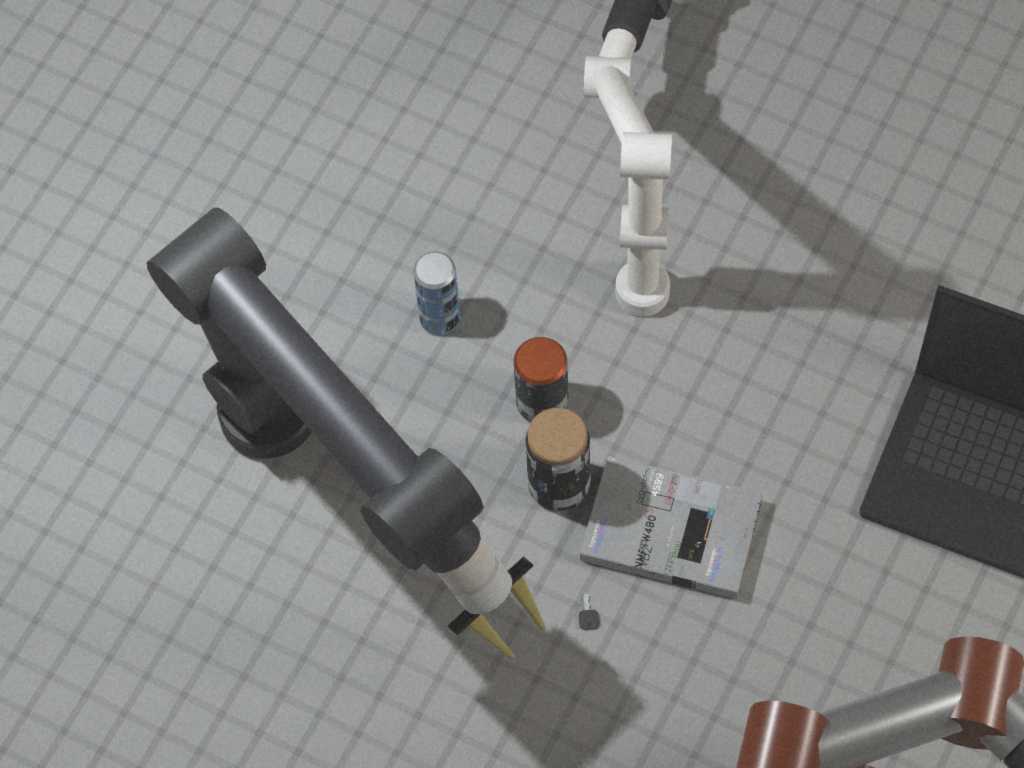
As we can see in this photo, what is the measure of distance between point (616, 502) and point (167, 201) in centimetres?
73.8

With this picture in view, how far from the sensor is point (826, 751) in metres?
2.830

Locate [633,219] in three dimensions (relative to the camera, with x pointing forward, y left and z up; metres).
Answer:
(3.234, -0.147, 0.199)

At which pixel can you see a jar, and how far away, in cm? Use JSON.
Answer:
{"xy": [558, 459], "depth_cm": 318.4}

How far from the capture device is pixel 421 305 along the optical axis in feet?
11.048

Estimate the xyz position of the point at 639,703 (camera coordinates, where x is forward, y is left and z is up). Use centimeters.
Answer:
(320.2, -15.3, -38.3)

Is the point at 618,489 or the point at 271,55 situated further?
the point at 271,55

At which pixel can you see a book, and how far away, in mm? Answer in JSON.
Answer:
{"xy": [671, 527], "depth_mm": 3275}

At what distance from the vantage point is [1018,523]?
3276 mm

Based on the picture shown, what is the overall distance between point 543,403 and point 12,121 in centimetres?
85.1

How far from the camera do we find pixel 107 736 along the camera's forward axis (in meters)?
3.204

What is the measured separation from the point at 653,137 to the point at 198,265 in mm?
545

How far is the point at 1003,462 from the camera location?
3311mm

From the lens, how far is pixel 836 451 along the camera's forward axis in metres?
3.339

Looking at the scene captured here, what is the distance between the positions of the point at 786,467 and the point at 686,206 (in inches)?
15.47

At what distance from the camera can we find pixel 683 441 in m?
3.351

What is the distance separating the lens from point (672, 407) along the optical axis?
3.372 m

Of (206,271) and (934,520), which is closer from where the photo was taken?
(206,271)

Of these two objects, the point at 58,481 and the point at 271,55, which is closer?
the point at 58,481
